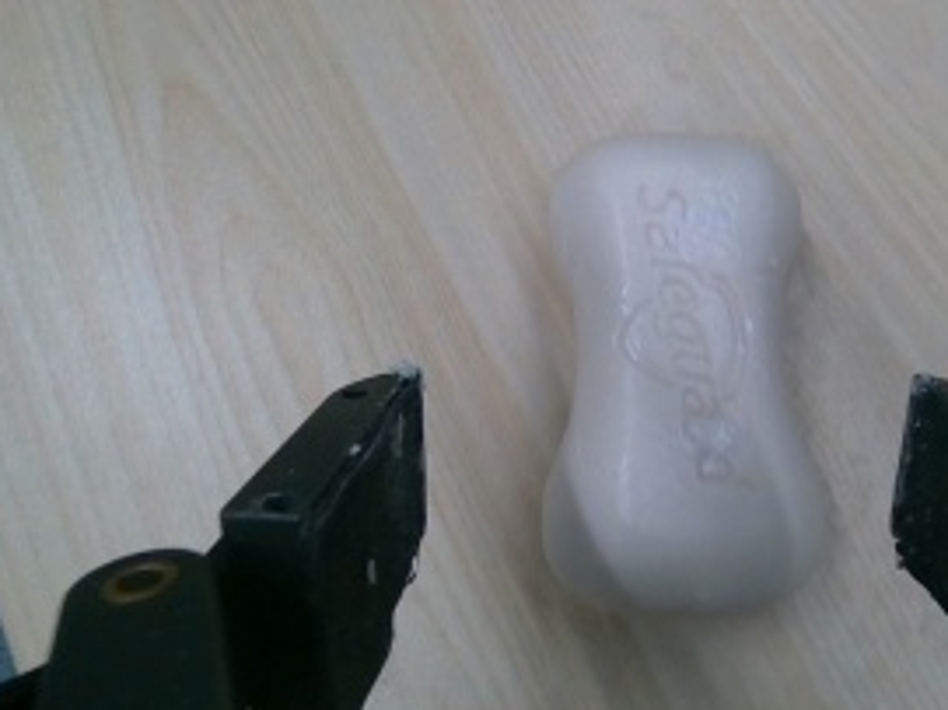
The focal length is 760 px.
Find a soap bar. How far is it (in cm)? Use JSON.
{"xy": [680, 372], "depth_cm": 13.2}
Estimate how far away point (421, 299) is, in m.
0.165
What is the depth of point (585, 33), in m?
0.183
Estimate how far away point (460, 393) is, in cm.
16.1
